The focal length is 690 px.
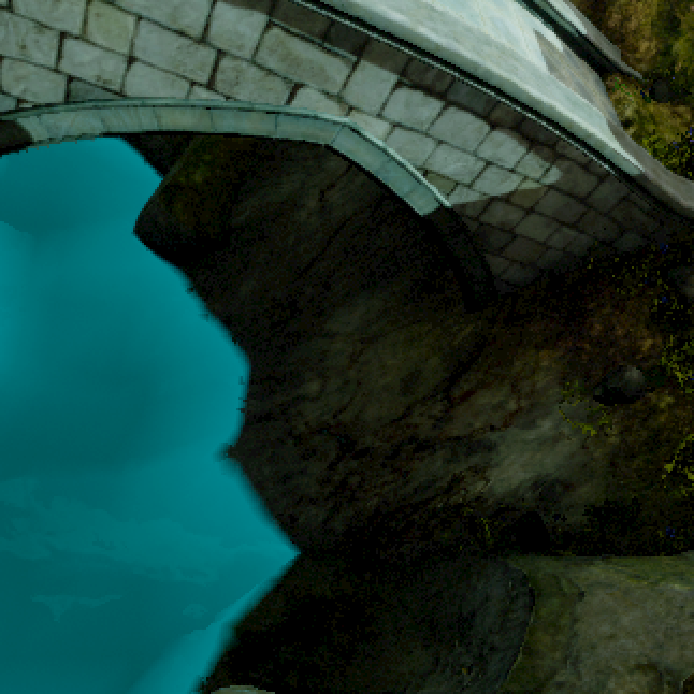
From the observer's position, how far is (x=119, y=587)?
13.2 metres

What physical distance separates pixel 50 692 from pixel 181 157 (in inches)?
427

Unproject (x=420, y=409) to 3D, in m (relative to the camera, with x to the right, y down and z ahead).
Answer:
(1.34, 1.17, 12.26)

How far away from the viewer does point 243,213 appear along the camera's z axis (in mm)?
14908

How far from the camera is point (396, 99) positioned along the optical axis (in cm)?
867

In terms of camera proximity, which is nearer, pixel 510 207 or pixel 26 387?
pixel 510 207

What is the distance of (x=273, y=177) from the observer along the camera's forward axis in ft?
49.1

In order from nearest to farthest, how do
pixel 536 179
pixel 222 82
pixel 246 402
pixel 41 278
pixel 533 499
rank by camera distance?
pixel 222 82
pixel 536 179
pixel 533 499
pixel 246 402
pixel 41 278

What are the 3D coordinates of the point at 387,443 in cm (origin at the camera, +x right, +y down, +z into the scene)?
(76, 181, 1232)

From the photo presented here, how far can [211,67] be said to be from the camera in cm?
816

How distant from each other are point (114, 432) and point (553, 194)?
10.3m

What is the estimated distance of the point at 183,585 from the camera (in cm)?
1339

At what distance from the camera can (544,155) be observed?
9.55 meters

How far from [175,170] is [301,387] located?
17.9ft

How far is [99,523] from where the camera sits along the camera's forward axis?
1345cm

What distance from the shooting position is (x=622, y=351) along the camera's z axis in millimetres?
11057

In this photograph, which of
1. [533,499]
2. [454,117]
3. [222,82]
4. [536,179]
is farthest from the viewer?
[533,499]

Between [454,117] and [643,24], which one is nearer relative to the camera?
[454,117]

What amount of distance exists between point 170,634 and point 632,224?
36.5 feet

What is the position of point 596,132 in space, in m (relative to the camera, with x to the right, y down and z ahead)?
(3.26, -2.73, 9.14)

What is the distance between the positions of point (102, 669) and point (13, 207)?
10.8 m

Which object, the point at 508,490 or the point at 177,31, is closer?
the point at 177,31

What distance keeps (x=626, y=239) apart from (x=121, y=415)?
10.8 meters
